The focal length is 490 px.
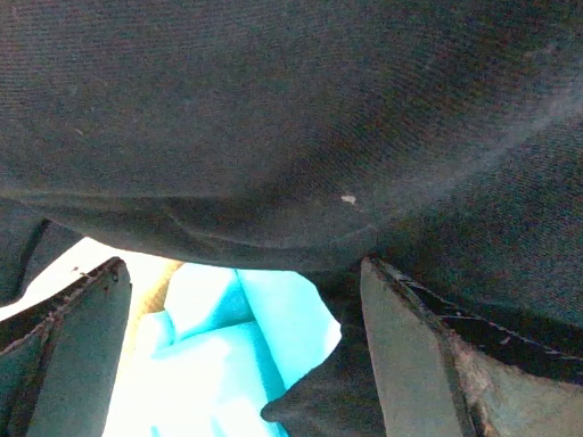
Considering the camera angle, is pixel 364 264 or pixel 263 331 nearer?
pixel 364 264

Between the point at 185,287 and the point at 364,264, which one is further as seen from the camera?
the point at 185,287

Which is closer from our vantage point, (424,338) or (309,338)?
(424,338)

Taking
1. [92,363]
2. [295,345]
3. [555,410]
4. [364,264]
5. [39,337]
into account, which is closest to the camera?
[555,410]

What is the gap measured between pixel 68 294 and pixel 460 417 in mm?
82

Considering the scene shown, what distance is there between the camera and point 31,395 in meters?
0.07

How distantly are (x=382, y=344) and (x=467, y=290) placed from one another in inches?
1.03

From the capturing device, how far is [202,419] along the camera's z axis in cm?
20.7

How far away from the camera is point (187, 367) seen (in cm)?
21.2

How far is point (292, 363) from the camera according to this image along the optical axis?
0.22 metres

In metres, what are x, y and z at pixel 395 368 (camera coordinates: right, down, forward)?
(0.024, 0.035, 0.119)

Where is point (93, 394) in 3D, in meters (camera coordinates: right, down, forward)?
(-0.045, 0.040, 0.109)

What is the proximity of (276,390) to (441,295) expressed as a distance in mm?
121

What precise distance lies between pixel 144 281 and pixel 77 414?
14.9 cm

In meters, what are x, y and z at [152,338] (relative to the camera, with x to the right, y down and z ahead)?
(-0.065, 0.055, 0.223)

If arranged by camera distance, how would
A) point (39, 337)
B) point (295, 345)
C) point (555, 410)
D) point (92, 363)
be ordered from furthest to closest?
point (295, 345) → point (92, 363) → point (39, 337) → point (555, 410)

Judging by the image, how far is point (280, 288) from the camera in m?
0.24

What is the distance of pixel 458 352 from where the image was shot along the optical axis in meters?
0.09

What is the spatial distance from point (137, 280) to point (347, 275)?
137 millimetres

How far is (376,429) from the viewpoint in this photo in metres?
0.15

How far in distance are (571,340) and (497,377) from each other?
0.143 ft

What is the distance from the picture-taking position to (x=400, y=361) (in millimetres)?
117

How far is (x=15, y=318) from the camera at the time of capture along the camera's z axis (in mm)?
92
